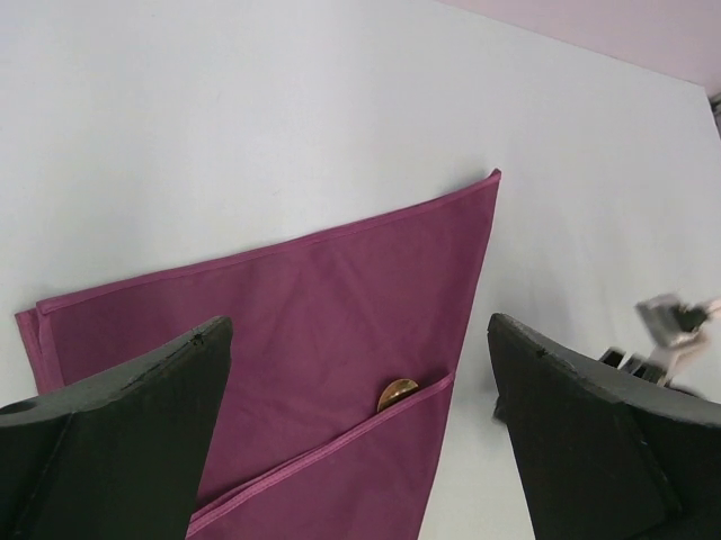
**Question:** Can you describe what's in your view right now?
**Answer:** A maroon cloth with a folded edge lies on a pale surface, with a small shiny gold-coloured object partly tucked under the fold, my two dark gripper fingers in the foreground and a blurry dark and metallic object on the right.

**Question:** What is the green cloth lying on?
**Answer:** The cloth is maroon, not green, and it's lying on a pale, whitish surface.

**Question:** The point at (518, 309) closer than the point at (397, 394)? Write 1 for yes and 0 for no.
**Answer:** 0

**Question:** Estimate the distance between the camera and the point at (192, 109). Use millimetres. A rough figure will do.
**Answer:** ~384 mm

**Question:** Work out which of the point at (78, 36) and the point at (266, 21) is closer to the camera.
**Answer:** The point at (78, 36)

